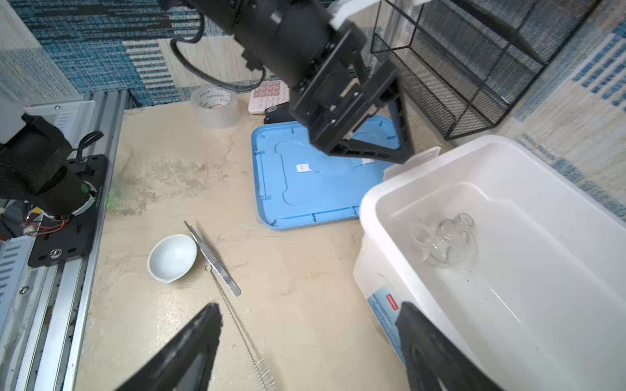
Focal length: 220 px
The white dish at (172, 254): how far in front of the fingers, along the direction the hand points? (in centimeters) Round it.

The remaining forward travel before the fingers are even with the white dish at (172, 254) is 21 cm.

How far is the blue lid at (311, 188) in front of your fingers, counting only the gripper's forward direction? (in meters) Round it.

The along-axis distance from the fingertips to the blue lid at (311, 188) works out to 0.32 m.

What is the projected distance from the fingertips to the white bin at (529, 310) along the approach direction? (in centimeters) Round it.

The fingertips would come level with the white bin at (529, 310) after a forward move of 14 cm.

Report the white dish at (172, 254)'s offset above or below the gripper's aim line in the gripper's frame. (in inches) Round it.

For the arm to point straight at the white dish at (172, 254), its up/down shift in gripper coordinates is 6 in down.

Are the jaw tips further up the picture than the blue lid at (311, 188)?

No.

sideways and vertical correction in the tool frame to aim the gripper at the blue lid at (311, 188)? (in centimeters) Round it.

Aligning the claw with the blue lid at (311, 188) in the gripper's frame takes 1 cm to the right and 9 cm down.

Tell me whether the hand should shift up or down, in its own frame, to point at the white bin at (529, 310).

To aim directly at the white bin at (529, 310), the end effector must shift, in its own frame, down.

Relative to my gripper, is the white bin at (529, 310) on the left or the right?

Measured against the claw, the white bin at (529, 310) lies right.

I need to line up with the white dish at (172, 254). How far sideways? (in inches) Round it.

For the fingers to line up with the white dish at (172, 254), the hand should shift 8 in to the left.

